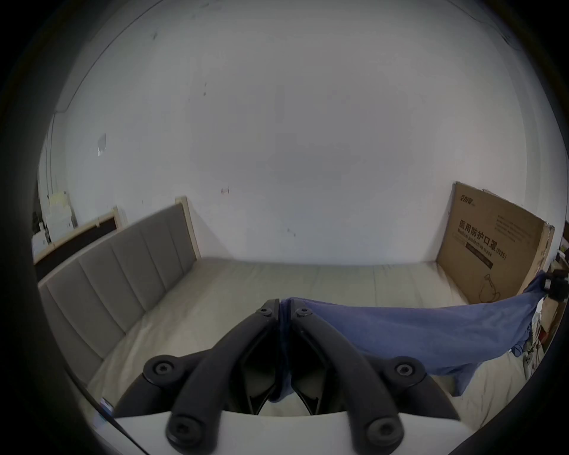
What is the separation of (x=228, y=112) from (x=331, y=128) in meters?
0.486

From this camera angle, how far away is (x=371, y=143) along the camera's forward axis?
24.40 inches

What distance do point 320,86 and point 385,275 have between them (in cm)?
93.7

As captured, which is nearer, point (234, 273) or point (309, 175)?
point (309, 175)

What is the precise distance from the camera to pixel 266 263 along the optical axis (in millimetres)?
885

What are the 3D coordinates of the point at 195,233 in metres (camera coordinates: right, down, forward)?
(-0.540, 0.032, 0.925)

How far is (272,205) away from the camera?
0.800 m

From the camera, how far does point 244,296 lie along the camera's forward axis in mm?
650

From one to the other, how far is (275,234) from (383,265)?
2.005ft

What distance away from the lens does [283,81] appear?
56.5cm

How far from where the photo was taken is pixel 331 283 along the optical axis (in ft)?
2.325

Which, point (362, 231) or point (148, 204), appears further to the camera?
point (148, 204)

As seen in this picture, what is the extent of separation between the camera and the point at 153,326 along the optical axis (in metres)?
0.443

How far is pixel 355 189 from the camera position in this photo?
0.712m

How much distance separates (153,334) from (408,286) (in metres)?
1.080

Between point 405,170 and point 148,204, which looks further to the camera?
point 148,204

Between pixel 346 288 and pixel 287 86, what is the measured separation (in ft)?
3.065

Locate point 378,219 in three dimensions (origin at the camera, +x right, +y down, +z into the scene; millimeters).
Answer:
(459, -42, 746)

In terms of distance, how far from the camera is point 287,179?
74.4cm

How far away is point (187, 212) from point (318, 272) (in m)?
0.786

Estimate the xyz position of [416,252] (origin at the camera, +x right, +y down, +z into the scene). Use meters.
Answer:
(0.758, 0.141, 0.773)
